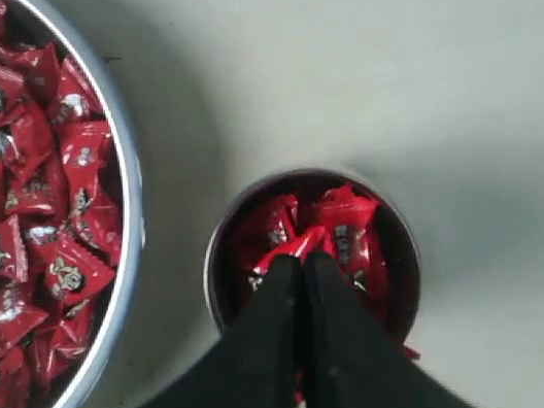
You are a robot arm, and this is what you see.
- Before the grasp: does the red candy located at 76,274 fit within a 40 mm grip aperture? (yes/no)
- yes
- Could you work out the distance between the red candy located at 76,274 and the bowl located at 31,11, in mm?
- about 109 mm
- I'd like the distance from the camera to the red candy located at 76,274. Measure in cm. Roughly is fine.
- about 21 cm
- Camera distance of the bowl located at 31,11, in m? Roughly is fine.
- about 0.21 m
